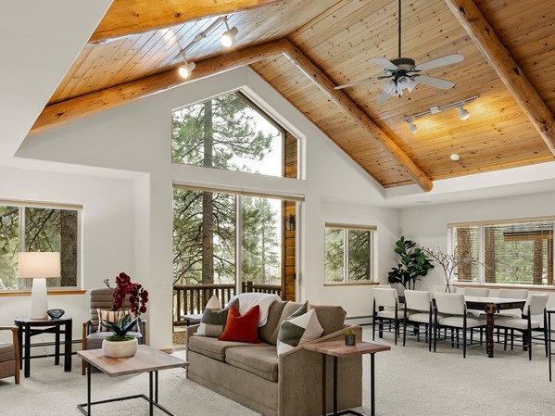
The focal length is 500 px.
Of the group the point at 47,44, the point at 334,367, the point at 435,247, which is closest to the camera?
the point at 47,44

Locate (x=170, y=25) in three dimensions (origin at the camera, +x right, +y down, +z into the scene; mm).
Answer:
(-790, -1308, 3730)

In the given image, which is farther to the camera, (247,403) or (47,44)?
(247,403)

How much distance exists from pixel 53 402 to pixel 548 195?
7833 mm

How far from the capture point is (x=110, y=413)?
3.74 meters

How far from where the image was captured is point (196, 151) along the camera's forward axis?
7.26 m

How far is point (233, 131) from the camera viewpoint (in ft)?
25.6

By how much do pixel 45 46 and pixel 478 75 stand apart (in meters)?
5.42

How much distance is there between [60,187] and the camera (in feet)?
20.7

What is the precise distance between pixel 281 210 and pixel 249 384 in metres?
4.72

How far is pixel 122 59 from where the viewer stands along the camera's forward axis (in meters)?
4.76

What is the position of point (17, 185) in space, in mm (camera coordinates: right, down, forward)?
(-3210, -270, 5996)

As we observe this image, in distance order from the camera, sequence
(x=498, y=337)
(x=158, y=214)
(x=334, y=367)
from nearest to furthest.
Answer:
(x=334, y=367), (x=158, y=214), (x=498, y=337)

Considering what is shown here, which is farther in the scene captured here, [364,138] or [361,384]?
[364,138]

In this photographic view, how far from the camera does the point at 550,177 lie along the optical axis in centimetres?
733

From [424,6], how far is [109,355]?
5.03 m

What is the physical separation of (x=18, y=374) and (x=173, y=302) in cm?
277

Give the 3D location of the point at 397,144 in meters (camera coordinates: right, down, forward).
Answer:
(1.94, -1.00, 8.54)

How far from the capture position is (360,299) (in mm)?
9635

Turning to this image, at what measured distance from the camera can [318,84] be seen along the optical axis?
25.0 feet

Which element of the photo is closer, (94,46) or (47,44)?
(47,44)

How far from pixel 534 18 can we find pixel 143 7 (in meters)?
4.16

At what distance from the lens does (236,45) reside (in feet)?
20.5
